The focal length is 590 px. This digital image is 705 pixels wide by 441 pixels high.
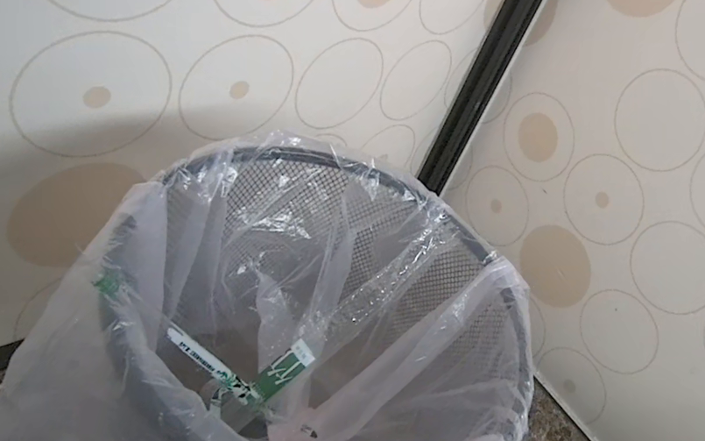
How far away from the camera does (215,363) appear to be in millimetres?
336

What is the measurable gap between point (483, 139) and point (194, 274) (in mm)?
481

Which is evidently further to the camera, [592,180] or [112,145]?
[592,180]

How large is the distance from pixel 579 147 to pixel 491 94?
0.133 metres

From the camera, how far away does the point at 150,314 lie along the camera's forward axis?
0.296 metres

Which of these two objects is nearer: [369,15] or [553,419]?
[369,15]

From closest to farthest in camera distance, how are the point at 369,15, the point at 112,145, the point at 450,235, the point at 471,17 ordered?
the point at 450,235 < the point at 112,145 < the point at 369,15 < the point at 471,17

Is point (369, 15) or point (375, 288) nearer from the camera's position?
point (375, 288)

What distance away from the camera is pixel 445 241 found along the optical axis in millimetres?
410

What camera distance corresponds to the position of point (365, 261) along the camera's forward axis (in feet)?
1.415

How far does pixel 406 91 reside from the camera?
69.1 cm

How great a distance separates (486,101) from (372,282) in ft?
1.306

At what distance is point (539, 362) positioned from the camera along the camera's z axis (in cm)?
78.5

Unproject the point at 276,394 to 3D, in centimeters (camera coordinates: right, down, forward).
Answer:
(-4.6, 10.9, 41.3)

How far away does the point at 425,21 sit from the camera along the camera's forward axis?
624 mm

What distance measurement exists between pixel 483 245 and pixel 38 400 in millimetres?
255

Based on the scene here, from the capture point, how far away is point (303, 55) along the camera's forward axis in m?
0.563

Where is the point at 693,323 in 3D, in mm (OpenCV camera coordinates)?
(389, 112, 602)

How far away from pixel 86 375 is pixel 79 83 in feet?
0.833

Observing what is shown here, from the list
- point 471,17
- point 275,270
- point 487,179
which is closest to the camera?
point 275,270

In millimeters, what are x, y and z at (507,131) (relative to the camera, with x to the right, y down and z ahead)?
(204, -109, 743)

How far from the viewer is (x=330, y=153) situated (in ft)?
1.347

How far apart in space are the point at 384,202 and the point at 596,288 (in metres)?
0.401
